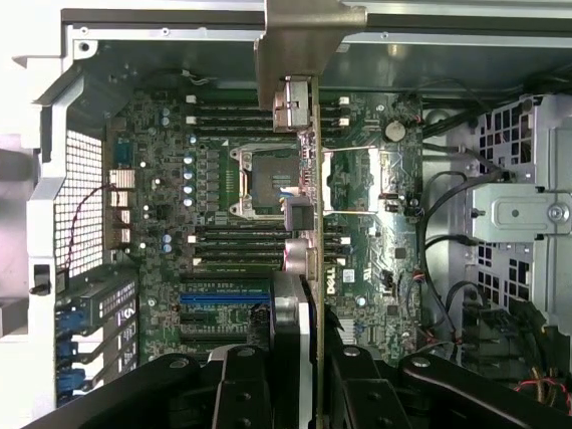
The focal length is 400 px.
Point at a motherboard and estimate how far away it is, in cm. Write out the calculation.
Position in the image: (206, 174)
Opposite edges: (112, 224), (414, 226)
Span in pixels = sqrt((414 - 112)^2 + (226 - 224)^2) = 302 px
Real span ≈ 29.7 cm
Depth = focal length * real span / span in pixels = 400 * 29.7 / 302 = 39.3 cm
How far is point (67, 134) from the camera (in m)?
0.283
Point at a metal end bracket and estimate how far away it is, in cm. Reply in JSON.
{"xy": [308, 22], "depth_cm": 10.1}
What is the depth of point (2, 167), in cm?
36.8
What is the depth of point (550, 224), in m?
0.322
